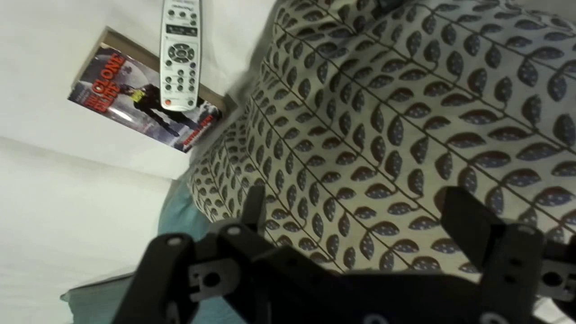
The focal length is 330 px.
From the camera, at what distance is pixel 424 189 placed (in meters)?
0.233

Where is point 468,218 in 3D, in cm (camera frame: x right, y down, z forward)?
(7.4, 2.3, 13.7)

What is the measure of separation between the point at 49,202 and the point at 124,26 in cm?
39.9

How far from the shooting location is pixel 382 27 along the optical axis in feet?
0.916

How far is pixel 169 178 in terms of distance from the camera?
603mm

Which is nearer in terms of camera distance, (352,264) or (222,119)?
(352,264)

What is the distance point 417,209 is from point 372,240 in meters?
0.043

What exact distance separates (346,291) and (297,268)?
0.052 ft

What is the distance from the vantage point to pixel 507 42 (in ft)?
0.760

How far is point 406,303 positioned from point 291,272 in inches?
1.19

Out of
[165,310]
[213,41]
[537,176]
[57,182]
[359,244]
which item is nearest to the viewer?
[165,310]

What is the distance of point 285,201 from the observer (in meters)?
0.309

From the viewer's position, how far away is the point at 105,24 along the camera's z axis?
0.386 m

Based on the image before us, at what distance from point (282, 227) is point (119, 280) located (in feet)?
2.215

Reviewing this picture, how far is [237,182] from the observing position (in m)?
0.375

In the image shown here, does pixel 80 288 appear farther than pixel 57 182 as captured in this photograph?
Yes

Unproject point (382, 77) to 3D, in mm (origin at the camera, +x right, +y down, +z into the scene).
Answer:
(73, -67, 261)

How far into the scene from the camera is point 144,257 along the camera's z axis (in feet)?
0.326

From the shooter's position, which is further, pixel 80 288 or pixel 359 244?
pixel 80 288

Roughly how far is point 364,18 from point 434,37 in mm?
76

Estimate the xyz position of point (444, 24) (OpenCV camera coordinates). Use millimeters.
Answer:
(117, -106, 252)

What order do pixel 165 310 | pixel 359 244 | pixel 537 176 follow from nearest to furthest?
pixel 165 310 < pixel 537 176 < pixel 359 244

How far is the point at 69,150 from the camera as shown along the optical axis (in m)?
0.522
